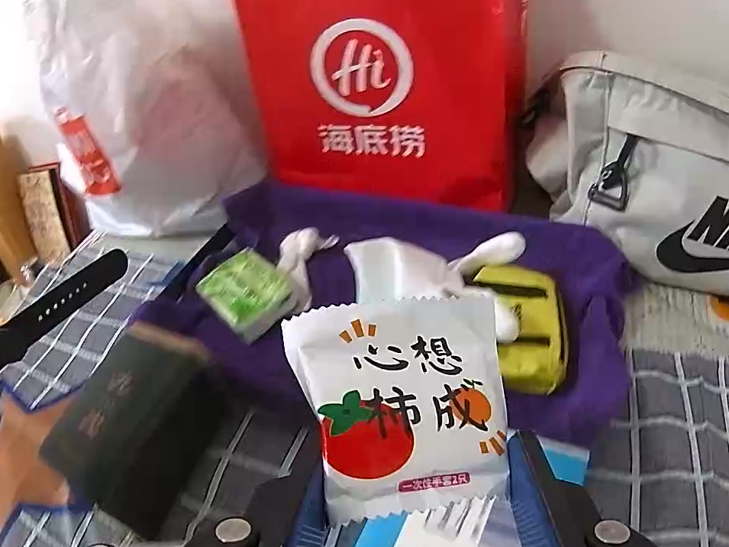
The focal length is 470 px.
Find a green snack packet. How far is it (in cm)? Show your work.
Position in the image: (245, 289)
Endpoints: (222, 319), (275, 266)
Span in the image = √((275 − 222)² + (319 − 266)²) = 75 px
True span ≈ 5.8 cm
Distance from the camera = focal length × true span / span in the image = 470 × 5.8 / 75 = 36.3 cm
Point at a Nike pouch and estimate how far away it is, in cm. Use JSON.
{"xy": [720, 193], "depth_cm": 30.1}
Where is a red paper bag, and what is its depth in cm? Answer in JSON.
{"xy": [385, 41], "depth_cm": 31.2}
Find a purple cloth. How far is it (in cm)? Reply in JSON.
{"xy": [588, 269], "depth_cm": 34.0}
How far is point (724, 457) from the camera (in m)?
0.259
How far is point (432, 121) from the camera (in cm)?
35.2
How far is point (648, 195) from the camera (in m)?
0.329
